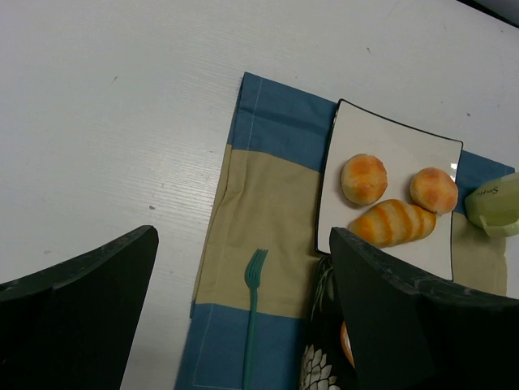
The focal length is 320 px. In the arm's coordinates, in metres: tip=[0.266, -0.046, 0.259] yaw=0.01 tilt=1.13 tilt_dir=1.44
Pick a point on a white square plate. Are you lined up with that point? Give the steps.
White square plate: pixel (389, 146)
Spot straight below the gripper: (190, 255)
Error right in the image: about 0.279 m
Error up in the image: about 0.160 m
Image right, in the arm's axes = (cos(yaw), sin(yaw)) = (cos(0.01), sin(0.01)) = (1.000, 0.010)
Image up, in the arm's axes = (-sin(yaw), cos(yaw)) = (-0.010, 1.000)
Move = error right * image right + error up * image up = 0.279 * (1.000, 0.010) + 0.160 * (-0.010, 1.000) = (0.277, 0.163) m
New position = tip + move = (0.266, -0.046) + (0.277, 0.163) = (0.543, 0.117) m
Length of the move = sqrt(0.277^2 + 0.163^2) = 0.321 m
Lined up (within 0.02 m)? 0.321 >= 0.02, so no
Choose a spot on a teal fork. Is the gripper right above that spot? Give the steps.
Teal fork: pixel (253, 317)
Spot straight below the gripper: (190, 255)
Error right in the image: about 0.078 m
Error up in the image: about -0.073 m
Image right, in the arm's axes = (cos(yaw), sin(yaw)) = (cos(0.01), sin(0.01)) = (1.000, 0.010)
Image up, in the arm's axes = (-sin(yaw), cos(yaw)) = (-0.010, 1.000)
Move = error right * image right + error up * image up = 0.078 * (1.000, 0.010) + (-0.073) * (-0.010, 1.000) = (0.079, -0.072) m
New position = tip + move = (0.266, -0.046) + (0.079, -0.072) = (0.345, -0.118) m
Length of the move = sqrt(0.079^2 + (-0.072)^2) = 0.107 m
Lined up (within 0.02 m)? 0.107 >= 0.02, so no
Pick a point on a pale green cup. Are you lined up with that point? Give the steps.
Pale green cup: pixel (495, 203)
Spot straight below the gripper: (190, 255)
Error right in the image: about 0.408 m
Error up in the image: about 0.074 m
Image right, in the arm's axes = (cos(yaw), sin(yaw)) = (cos(0.01), sin(0.01)) = (1.000, 0.010)
Image up, in the arm's axes = (-sin(yaw), cos(yaw)) = (-0.010, 1.000)
Move = error right * image right + error up * image up = 0.408 * (1.000, 0.010) + 0.074 * (-0.010, 1.000) = (0.407, 0.078) m
New position = tip + move = (0.266, -0.046) + (0.407, 0.078) = (0.673, 0.032) m
Length of the move = sqrt(0.407^2 + 0.078^2) = 0.414 m
Lined up (within 0.02 m)? 0.414 >= 0.02, so no
